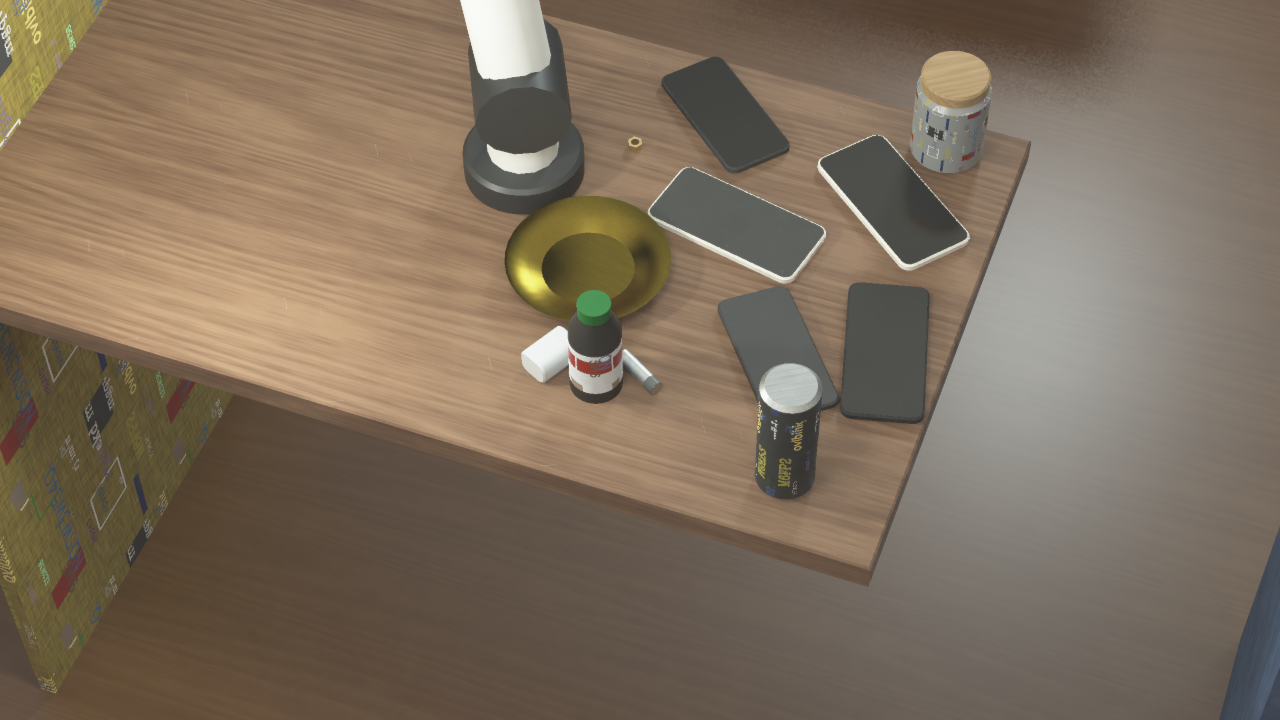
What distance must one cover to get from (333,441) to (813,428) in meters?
1.174

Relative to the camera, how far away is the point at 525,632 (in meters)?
2.966

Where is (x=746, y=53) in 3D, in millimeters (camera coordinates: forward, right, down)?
(3565, 153, -440)

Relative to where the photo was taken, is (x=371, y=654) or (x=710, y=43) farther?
(x=710, y=43)

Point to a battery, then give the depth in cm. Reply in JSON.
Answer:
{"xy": [641, 373], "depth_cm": 224.1}

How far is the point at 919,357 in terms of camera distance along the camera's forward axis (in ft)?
7.407

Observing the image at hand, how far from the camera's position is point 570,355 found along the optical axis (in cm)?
220.4

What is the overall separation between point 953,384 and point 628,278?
3.183 ft

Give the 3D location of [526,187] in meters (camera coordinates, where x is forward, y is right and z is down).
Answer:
(2.352, -0.108, -0.164)

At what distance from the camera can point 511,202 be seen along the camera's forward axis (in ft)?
7.745

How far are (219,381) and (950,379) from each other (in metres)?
1.213

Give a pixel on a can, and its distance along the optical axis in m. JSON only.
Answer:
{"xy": [787, 431], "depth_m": 2.087}

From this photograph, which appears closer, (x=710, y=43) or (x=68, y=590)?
(x=68, y=590)

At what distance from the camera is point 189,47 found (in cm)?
252.0

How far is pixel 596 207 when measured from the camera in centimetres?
236.3

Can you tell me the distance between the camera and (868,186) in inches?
93.97

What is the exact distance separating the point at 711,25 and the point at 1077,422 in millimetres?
850

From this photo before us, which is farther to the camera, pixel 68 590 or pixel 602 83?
pixel 68 590

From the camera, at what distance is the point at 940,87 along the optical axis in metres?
2.333
